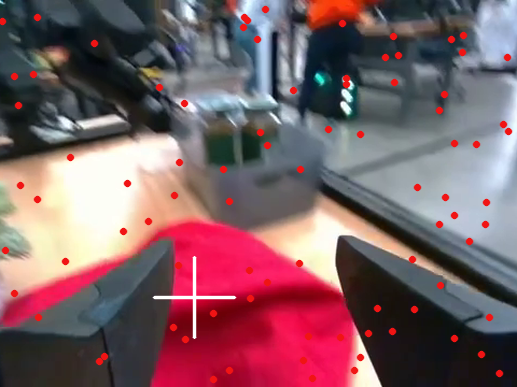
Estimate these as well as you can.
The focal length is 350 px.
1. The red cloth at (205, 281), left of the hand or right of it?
Should be left.
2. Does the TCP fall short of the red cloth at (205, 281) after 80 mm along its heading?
yes
